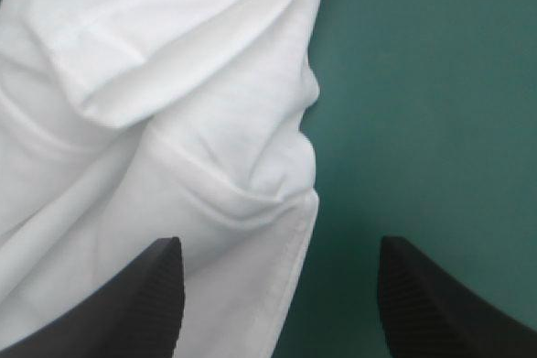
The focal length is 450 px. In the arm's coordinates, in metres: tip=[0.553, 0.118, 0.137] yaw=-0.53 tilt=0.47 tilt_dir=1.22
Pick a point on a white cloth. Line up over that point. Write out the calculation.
White cloth: pixel (150, 85)
Where the gripper would land: (284, 253)
Offset right in the picture: about -0.038 m
Offset up in the picture: about 0.051 m
Picture right, in the arm's axes = (cos(yaw), sin(yaw)) = (cos(-0.53), sin(-0.53)) = (0.863, -0.506)
Picture up, in the arm's axes = (-sin(yaw), cos(yaw)) = (0.506, 0.863)
Move = offset right * picture right + offset up * picture up = -0.038 * (0.863, -0.506) + 0.051 * (0.506, 0.863) = (-0.007, 0.063) m
Goal = tip + move = (0.553, 0.118) + (-0.007, 0.063) = (0.546, 0.181) m
Length of the move = sqrt((-0.007)^2 + 0.063^2) = 0.063 m
Lined up to begin with (within 0.02 m)? 0.063 >= 0.02, so no
